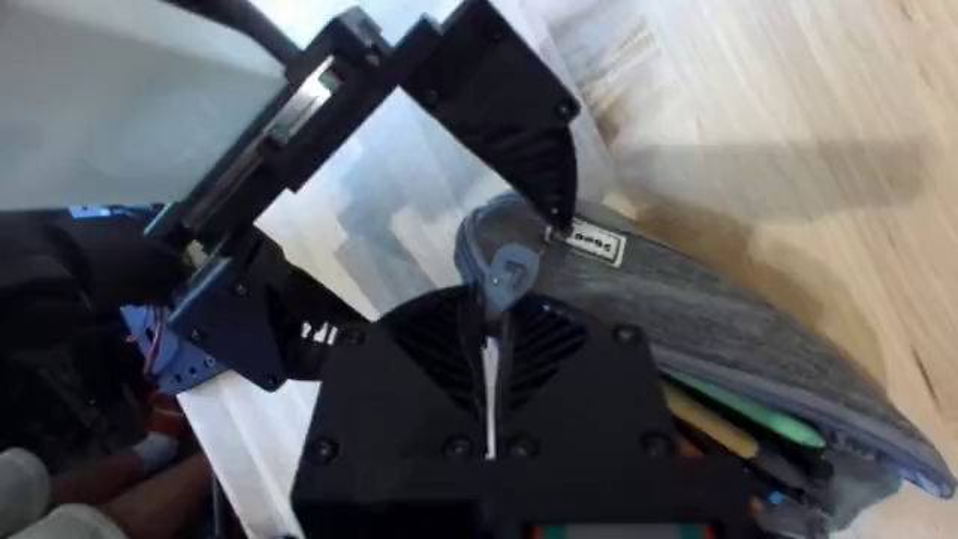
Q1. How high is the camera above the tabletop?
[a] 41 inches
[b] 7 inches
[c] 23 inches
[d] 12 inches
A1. [d]

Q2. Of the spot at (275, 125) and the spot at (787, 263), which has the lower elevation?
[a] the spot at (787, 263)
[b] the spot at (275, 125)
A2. [a]

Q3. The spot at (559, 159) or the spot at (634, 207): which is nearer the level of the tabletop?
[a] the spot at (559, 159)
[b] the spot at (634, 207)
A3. [b]

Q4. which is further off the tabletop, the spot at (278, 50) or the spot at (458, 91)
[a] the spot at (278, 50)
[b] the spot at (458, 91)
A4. [a]

